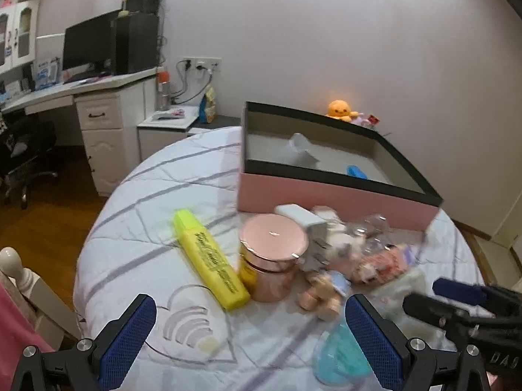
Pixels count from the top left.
To reach the box at pixel <395, 190>, the yellow highlighter at pixel <213, 267> would have to move horizontally in the image, toward the right.
To reach the yellow highlighter at pixel <213, 267>, the orange plush at pixel <339, 110> would have to move horizontally in the image, toward the left.
The yellow highlighter at pixel <213, 267> is the target; the vertical direction the orange plush at pixel <339, 110> needs to travel in the image is down.
The answer for where the orange plush at pixel <339, 110> is vertically in the image relative to the box at pixel <395, 190> is up.
Pushing the yellow highlighter at pixel <213, 267> to the orange plush at pixel <339, 110> moves it, in depth from the camera, farther
With the orange plush at pixel <339, 110> as reference, camera depth of the box at pixel <395, 190>: closer.
